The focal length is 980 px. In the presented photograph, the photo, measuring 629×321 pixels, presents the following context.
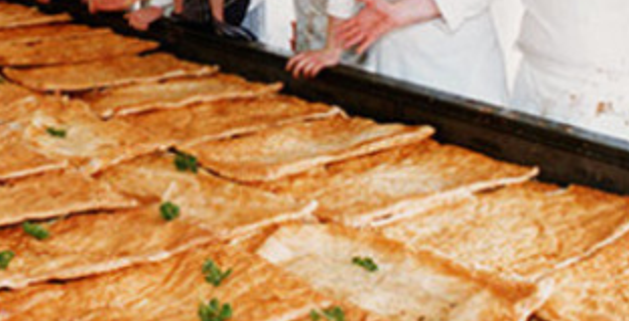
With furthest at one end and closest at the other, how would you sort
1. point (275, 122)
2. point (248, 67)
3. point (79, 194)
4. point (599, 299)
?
point (248, 67), point (275, 122), point (79, 194), point (599, 299)

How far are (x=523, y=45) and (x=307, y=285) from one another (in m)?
2.19

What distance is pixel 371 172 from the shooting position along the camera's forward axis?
9.28 ft

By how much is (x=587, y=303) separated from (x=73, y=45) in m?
2.76

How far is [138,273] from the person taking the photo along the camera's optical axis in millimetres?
2213

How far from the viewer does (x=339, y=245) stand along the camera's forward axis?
2378 mm

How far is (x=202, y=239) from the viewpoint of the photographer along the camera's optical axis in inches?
92.0

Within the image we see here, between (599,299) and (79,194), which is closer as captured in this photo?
(599,299)

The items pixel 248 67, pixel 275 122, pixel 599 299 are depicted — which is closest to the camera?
pixel 599 299

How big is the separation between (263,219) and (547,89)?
6.03ft

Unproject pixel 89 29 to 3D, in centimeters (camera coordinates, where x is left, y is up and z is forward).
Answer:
(107, 62, 455)

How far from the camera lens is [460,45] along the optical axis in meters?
4.38

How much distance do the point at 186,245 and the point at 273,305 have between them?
338mm

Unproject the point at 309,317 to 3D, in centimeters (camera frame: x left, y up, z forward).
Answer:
(1, -32, 204)

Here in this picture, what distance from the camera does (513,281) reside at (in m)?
2.13

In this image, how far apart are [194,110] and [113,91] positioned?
0.39 meters

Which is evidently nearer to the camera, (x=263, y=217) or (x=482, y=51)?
(x=263, y=217)

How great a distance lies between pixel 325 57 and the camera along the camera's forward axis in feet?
11.6

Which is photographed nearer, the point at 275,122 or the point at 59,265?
the point at 59,265

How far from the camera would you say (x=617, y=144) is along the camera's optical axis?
2.71 metres

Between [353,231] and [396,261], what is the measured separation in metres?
0.19

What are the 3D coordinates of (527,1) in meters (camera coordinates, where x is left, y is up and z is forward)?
(-0.84, 0.63, 3.93)

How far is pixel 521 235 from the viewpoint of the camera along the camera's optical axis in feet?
8.04
